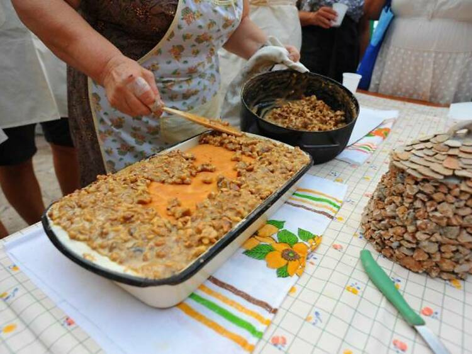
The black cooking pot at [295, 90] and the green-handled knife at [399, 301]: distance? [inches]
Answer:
Roughly 19.7 inches
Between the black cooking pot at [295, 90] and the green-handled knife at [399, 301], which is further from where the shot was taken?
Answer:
The black cooking pot
